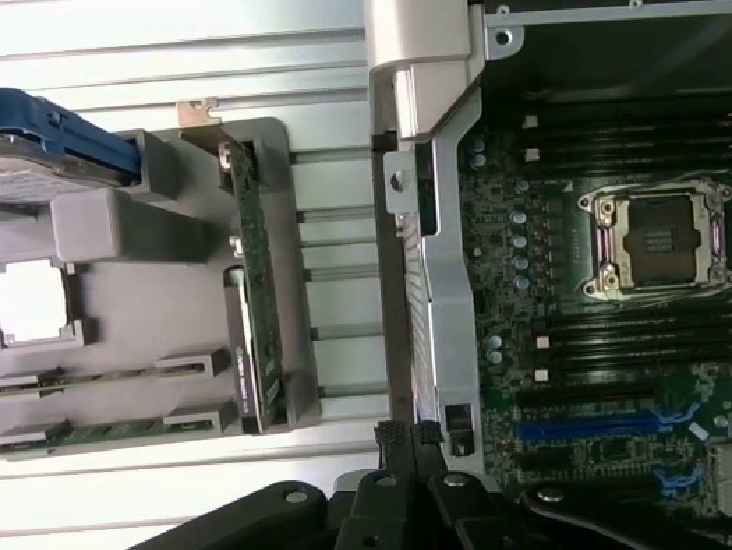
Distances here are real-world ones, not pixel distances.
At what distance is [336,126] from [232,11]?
4.14 inches

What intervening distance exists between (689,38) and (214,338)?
1.027ft

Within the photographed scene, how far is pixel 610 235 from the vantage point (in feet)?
1.132

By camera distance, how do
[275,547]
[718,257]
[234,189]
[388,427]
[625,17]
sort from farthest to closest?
1. [718,257]
2. [234,189]
3. [625,17]
4. [388,427]
5. [275,547]

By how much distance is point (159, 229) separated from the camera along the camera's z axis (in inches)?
11.23

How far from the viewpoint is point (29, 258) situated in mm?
358

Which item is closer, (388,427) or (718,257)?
(388,427)

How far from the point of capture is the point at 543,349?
13.25 inches

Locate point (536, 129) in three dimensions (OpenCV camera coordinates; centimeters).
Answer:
(10.7, -9.2, 34.1)

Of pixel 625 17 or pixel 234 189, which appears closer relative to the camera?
pixel 625 17

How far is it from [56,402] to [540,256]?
33.4 centimetres

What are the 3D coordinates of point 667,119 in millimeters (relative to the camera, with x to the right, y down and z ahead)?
(193, -100, 343)

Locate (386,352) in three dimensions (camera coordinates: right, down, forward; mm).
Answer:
(14, 50, 357)

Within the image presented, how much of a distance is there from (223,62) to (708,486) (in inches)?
16.87

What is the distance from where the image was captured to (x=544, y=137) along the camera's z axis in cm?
34.3

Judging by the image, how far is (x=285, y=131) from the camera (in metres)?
0.370

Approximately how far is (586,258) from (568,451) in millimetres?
126

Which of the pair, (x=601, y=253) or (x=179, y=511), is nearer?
(x=601, y=253)

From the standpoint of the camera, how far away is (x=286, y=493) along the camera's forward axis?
102 mm

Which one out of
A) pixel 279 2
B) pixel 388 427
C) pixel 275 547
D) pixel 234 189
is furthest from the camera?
pixel 279 2

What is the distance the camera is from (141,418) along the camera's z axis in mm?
368

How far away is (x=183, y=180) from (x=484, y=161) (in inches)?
7.73

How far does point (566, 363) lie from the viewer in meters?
0.349
